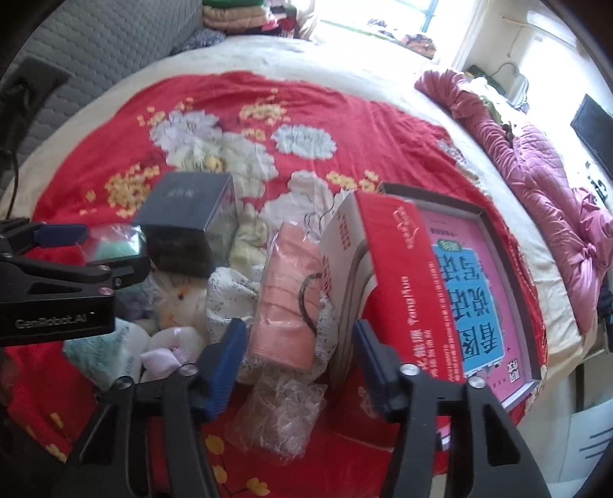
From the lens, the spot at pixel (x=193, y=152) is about 29.6 cm away.
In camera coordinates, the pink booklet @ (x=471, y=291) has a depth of 25.1 cm.
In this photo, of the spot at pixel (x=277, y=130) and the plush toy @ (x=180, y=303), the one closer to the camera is the plush toy @ (x=180, y=303).
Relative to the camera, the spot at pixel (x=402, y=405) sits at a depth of 6.2 cm.
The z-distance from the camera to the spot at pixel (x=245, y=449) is 11.5 cm.
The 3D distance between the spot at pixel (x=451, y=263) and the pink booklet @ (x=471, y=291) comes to 4.9 cm.
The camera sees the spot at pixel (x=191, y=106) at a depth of 36.7 cm.
